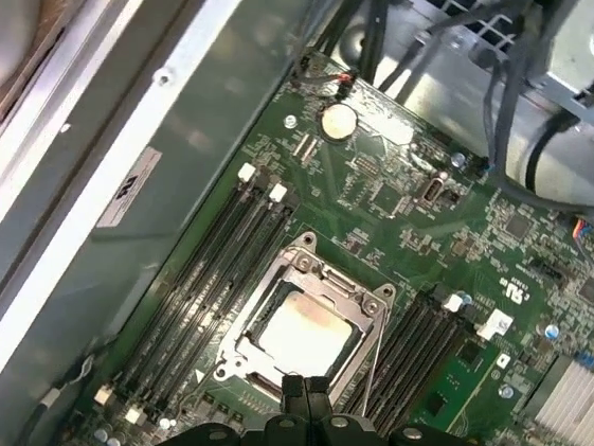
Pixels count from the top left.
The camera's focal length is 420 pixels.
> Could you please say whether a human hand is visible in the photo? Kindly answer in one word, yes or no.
No
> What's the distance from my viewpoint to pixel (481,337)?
9 inches
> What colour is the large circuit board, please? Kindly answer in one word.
Green
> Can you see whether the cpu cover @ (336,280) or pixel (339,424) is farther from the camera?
The cpu cover @ (336,280)
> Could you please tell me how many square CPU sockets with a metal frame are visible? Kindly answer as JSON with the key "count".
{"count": 1}
